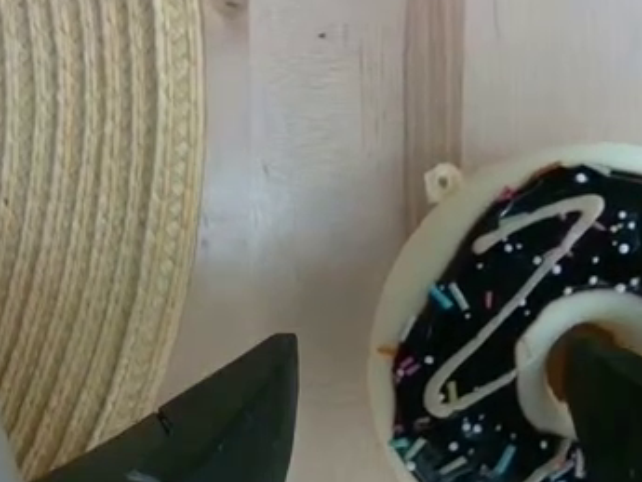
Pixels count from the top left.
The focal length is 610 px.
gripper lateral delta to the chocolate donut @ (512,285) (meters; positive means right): +0.01
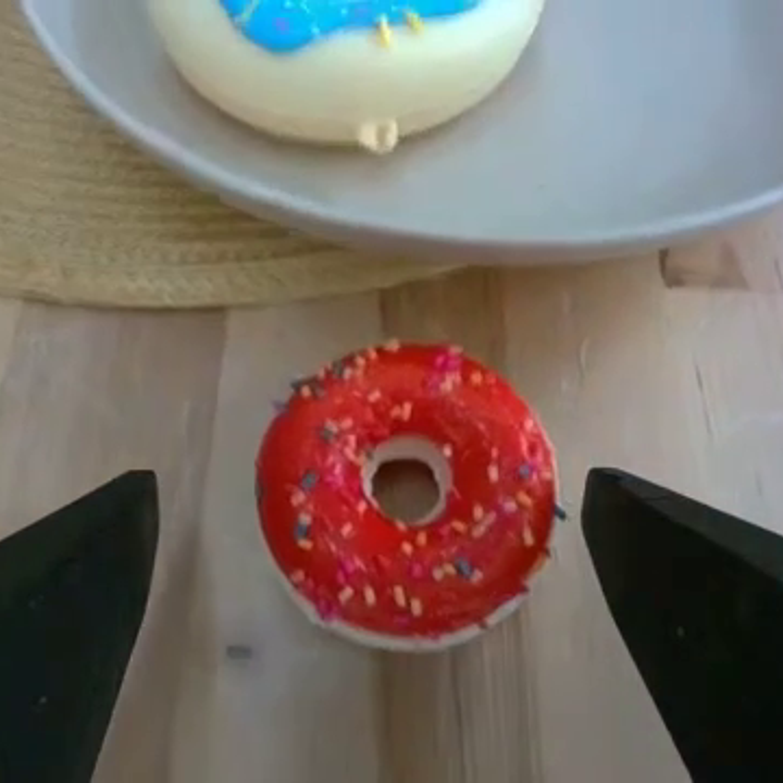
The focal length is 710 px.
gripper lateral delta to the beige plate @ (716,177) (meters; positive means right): +0.06
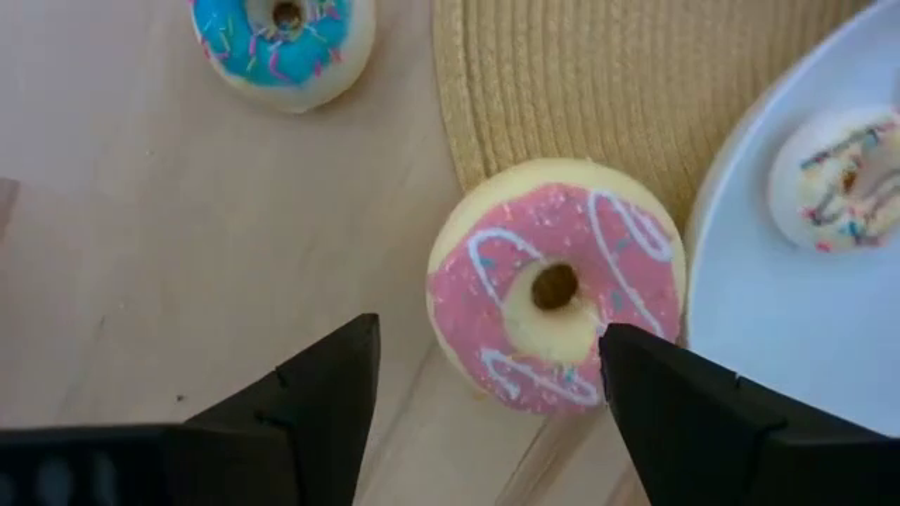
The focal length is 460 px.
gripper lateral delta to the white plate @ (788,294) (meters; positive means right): +0.11
